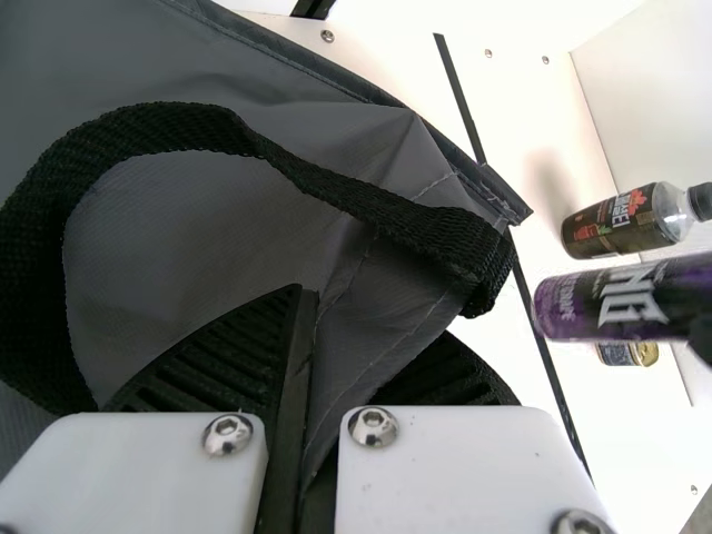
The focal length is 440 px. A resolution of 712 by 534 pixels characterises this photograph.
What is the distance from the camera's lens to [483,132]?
1.745ft

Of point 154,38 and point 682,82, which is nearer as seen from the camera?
point 154,38

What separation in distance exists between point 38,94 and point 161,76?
78 millimetres

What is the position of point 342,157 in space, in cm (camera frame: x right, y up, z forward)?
(-1.0, 7.6, 32.1)

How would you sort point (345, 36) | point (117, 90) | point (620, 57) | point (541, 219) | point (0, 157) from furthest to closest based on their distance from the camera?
point (620, 57) > point (541, 219) > point (345, 36) > point (117, 90) > point (0, 157)

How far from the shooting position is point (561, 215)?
22.81 inches

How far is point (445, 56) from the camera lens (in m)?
0.527

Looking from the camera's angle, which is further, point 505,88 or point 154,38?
point 505,88

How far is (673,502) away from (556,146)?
49.8cm

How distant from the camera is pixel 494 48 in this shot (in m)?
0.585

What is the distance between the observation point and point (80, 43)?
0.292 metres

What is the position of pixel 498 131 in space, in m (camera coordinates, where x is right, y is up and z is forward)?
(0.181, 0.163, 0.549)

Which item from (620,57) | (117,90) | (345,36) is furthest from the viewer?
(620,57)

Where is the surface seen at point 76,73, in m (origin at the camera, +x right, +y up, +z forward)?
(-0.185, 0.123, 0.284)

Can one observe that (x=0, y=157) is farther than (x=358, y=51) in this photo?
No

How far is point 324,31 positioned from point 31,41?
0.830 ft

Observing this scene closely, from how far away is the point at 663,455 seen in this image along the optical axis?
576 mm

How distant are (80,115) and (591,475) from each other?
60.3 centimetres

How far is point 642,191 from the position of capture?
1.639ft

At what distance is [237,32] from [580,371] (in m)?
0.515

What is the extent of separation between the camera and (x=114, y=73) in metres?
0.297

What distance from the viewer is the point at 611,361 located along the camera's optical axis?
0.537 metres

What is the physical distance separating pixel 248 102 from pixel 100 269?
162 mm
